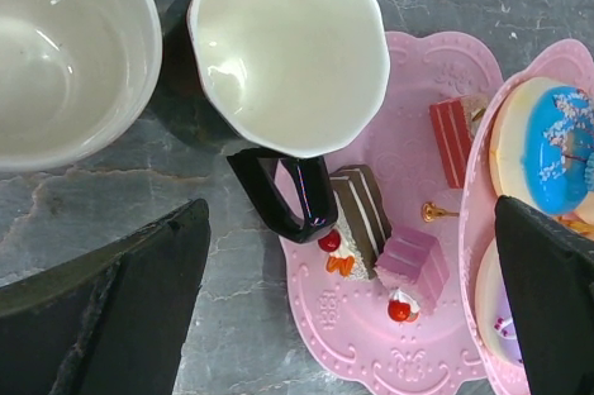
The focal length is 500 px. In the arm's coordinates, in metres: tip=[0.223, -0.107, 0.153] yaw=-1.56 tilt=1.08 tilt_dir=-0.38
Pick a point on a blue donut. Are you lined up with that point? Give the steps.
Blue donut: at (565, 119)
Where the gripper would land if it went straight down: (195, 205)
Gap right in the picture ~ 0.118 m
Gap up in the picture ~ 0.039 m
Picture right, in the arm's axes = (cos(yaw), sin(yaw)) = (cos(-1.56), sin(-1.56)) = (0.011, -1.000)
Picture up, in the arm's axes = (-sin(yaw), cos(yaw)) = (1.000, 0.011)
Move = gap right * picture right + gap up * picture up = 0.118 * (0.011, -1.000) + 0.039 * (1.000, 0.011) = (0.040, -0.118) m
Goal = tip + move = (0.223, -0.107) + (0.040, -0.118) = (0.263, -0.225) m
Distance to move = sqrt(0.040**2 + (-0.118)**2) = 0.125 m
Lined up (within 0.02 m)? 0.125 >= 0.02, so no
